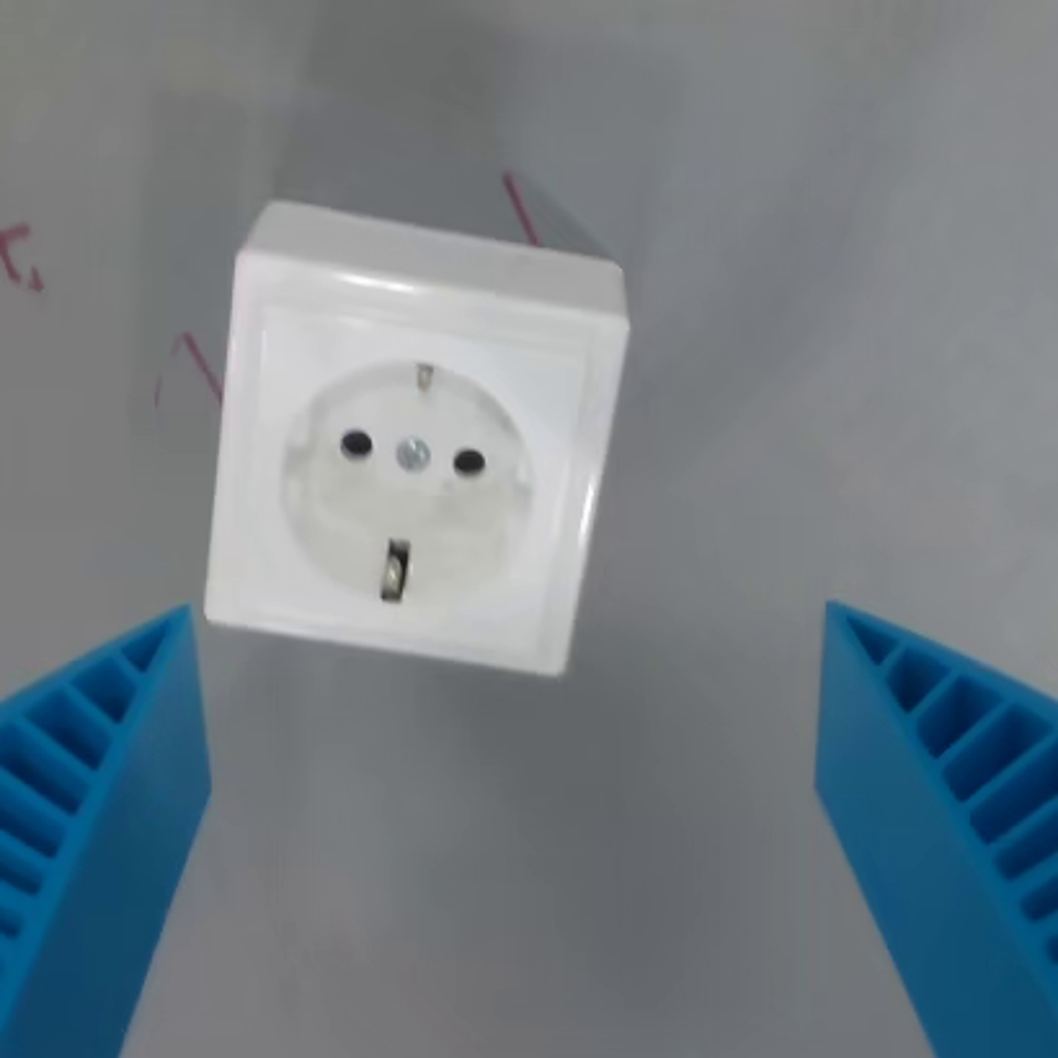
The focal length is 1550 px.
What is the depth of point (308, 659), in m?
0.31
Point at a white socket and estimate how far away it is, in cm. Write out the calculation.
Position in the image: (424, 380)
Edges: (377, 645), (442, 232)
Span in pixels = sqrt((442 - 377)^2 + (645 - 232)^2) = 418 px
Real span: about 7.1 cm
Depth = focal length * real span / span in pixels = 1550 * 7.1 / 418 = 26.3 cm
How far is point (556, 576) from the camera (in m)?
0.25
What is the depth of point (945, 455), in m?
0.29
